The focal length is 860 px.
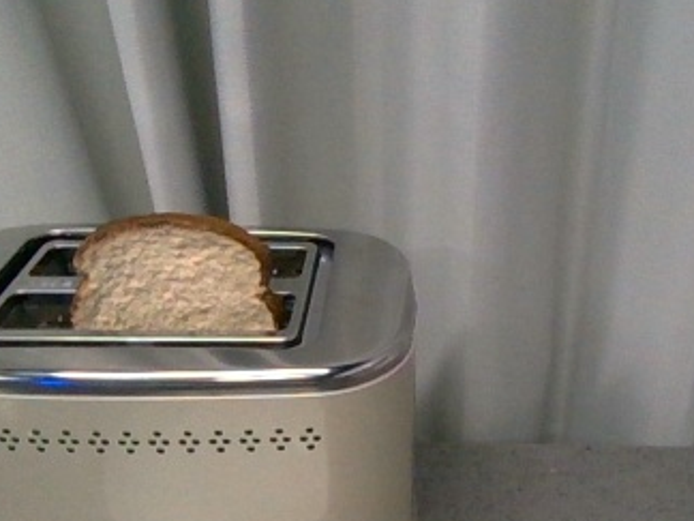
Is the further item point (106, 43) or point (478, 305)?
point (478, 305)

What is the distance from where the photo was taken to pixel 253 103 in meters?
0.53

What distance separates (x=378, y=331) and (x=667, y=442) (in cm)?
30.7

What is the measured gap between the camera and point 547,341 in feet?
1.97

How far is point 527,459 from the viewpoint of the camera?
0.58 meters

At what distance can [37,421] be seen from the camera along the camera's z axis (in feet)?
1.25

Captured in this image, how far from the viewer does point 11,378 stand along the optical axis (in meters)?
0.37

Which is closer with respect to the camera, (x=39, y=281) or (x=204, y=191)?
(x=39, y=281)

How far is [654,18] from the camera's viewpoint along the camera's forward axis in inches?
19.30

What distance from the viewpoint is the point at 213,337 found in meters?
0.39

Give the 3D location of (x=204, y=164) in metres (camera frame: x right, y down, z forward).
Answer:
(-0.090, -0.061, 0.572)

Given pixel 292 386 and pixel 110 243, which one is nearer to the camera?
pixel 292 386

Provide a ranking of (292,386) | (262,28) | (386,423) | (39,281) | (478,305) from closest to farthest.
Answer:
1. (292,386)
2. (386,423)
3. (39,281)
4. (262,28)
5. (478,305)

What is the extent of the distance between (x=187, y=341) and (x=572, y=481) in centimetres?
30.4

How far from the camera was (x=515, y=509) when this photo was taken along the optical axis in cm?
53.5

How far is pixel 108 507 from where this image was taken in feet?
1.31

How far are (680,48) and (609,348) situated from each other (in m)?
0.21

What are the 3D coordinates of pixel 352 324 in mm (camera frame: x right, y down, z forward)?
(3, 31, 402)

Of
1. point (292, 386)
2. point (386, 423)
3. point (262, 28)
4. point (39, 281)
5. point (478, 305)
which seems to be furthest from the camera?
point (478, 305)

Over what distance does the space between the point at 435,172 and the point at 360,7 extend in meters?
0.11

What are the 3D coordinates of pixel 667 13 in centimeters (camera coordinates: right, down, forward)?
(18.2, -13.9, 48.4)

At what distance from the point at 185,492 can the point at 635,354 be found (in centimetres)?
33.2

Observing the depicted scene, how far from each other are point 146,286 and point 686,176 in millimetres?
319
